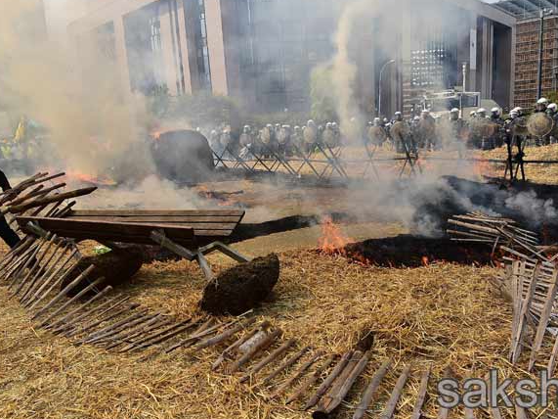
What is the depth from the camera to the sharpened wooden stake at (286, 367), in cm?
305.4
